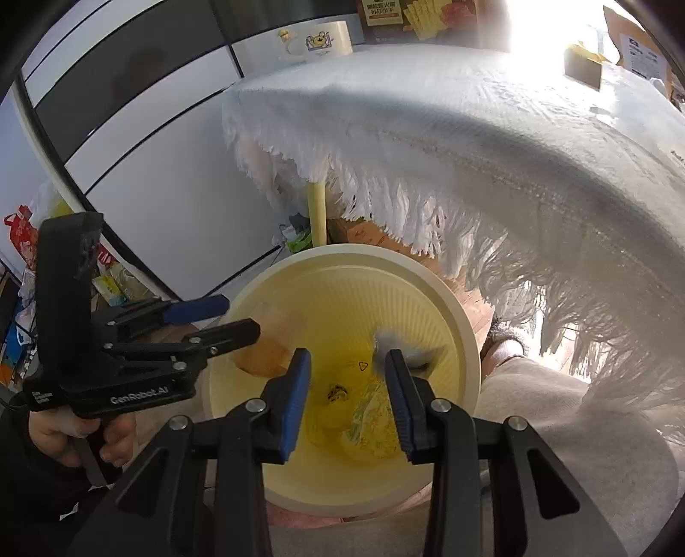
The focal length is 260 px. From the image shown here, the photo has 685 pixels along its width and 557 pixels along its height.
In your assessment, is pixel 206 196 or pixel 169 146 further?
pixel 206 196

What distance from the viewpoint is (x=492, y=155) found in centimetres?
9.6

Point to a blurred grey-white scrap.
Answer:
(402, 347)

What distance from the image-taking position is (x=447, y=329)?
7.93 inches

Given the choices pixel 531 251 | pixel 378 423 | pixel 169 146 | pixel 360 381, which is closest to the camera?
pixel 531 251

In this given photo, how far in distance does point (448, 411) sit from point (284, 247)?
0.92 meters

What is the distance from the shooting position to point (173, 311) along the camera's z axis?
178mm

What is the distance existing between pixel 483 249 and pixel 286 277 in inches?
7.10

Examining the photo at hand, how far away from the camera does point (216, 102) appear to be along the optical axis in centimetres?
50.5

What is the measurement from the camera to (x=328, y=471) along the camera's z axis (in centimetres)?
20.9

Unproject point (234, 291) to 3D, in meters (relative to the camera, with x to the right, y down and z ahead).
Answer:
(-0.440, 0.019, 0.970)

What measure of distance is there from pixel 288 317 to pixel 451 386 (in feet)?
0.58

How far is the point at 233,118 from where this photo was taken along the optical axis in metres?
0.45

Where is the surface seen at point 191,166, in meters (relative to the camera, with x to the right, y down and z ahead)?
(-0.435, -0.338, 0.584)

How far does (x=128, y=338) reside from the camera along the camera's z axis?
0.14m

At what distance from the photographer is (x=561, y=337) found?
0.11m

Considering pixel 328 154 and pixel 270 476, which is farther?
pixel 328 154

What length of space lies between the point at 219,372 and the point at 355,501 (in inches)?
6.33
